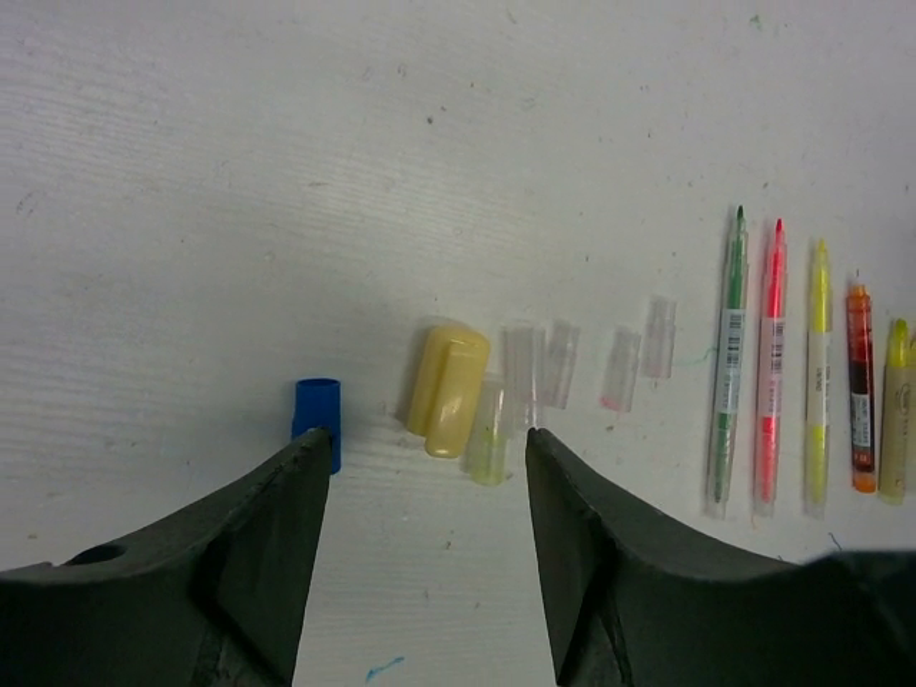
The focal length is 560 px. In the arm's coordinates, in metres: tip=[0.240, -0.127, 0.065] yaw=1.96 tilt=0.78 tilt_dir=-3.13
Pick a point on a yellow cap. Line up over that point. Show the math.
Yellow cap: pixel (445, 390)
Where the gripper would land: (387, 396)
Gap right in the picture ~ 0.017 m
Gap up in the picture ~ 0.004 m
Picture right, in the arm's axes = (cos(yaw), sin(yaw)) = (cos(1.96), sin(1.96)) = (-0.379, 0.925)
Picture up, in the arm's axes = (-sin(yaw), cos(yaw)) = (-0.925, -0.379)
Move = gap right * picture right + gap up * picture up = 0.017 * (-0.379, 0.925) + 0.004 * (-0.925, -0.379) = (-0.010, 0.014) m
Target = tip + move = (0.240, -0.127) + (-0.010, 0.014) = (0.230, -0.113) m
Length of the move = sqrt((-0.010)**2 + 0.014**2) = 0.017 m
Lined up already (within 0.02 m)? 0.017 < 0.02, so yes
